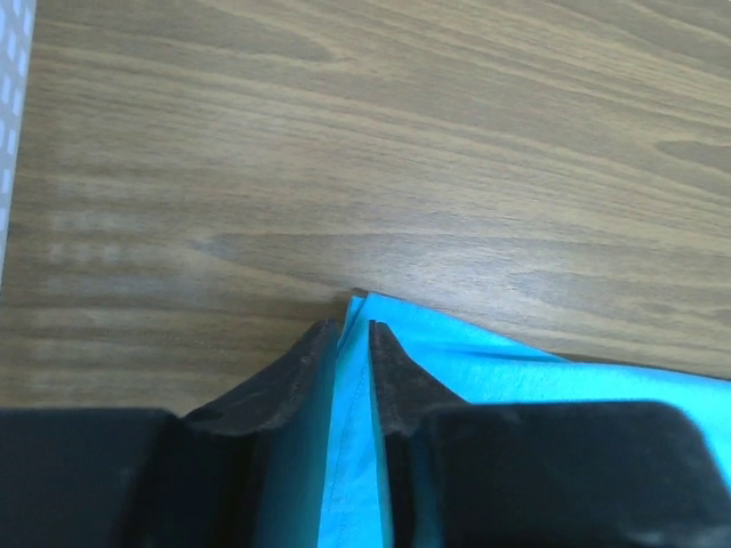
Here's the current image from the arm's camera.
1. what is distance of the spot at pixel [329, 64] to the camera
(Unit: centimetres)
Maybe 15.7 cm.
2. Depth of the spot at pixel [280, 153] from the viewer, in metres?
About 0.155 m.
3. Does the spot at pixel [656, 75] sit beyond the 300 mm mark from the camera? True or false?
False.
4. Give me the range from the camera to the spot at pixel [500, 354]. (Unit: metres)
Roughly 0.181 m from the viewpoint.
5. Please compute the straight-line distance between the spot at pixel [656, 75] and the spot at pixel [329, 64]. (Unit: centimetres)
Somewhere around 14.4 cm.
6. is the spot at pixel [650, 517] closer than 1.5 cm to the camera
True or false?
False.
